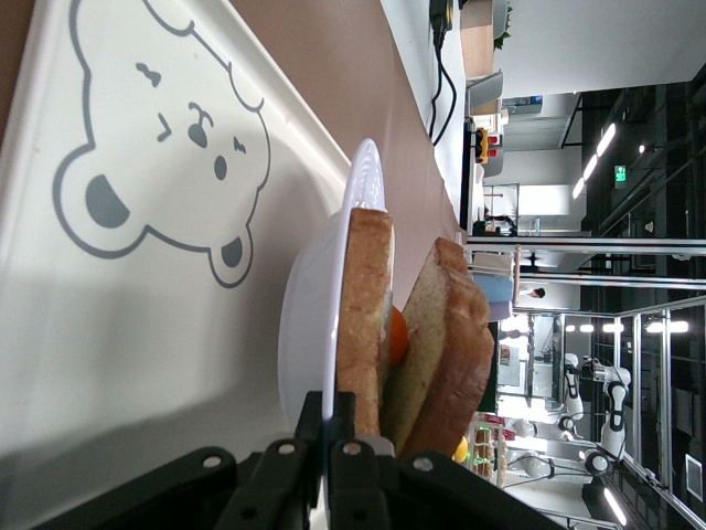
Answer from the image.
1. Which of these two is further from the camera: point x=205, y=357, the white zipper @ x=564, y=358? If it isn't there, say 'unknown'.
unknown
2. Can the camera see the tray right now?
Yes
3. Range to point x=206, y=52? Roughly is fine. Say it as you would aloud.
Seven inches
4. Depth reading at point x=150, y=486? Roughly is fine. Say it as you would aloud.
Four inches
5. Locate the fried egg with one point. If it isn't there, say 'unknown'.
unknown
